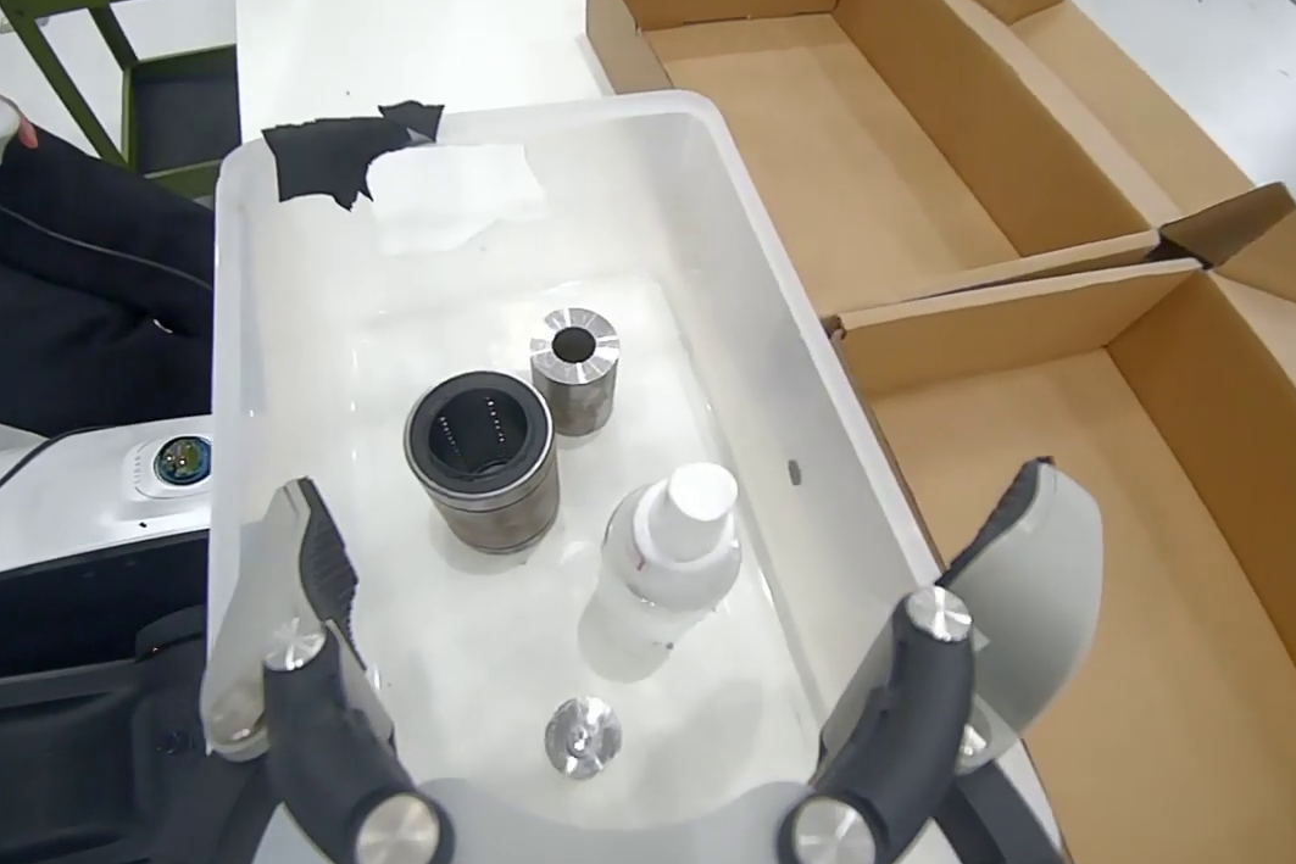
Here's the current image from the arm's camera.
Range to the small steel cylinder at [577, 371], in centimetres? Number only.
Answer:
23.9
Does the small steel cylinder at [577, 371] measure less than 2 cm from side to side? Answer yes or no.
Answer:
No
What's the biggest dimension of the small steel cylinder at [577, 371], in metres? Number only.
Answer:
0.060
